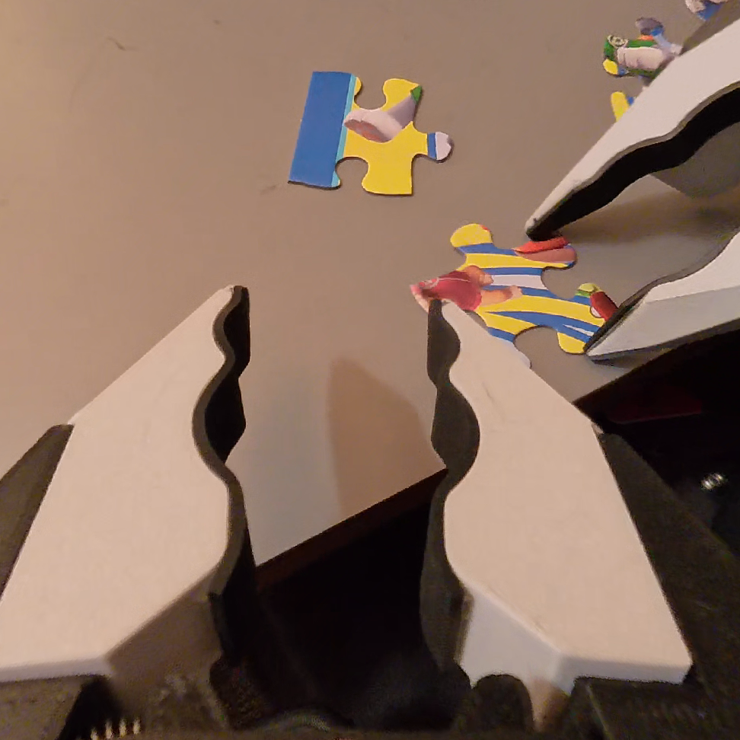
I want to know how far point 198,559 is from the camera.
Around 7.3 cm.
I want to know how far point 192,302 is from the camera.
Around 18.8 cm.
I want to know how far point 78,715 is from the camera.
Around 5.8 cm.
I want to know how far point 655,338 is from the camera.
Around 17.3 cm.
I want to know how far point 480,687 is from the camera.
Around 6.2 cm.
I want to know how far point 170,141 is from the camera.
Around 21.9 cm.
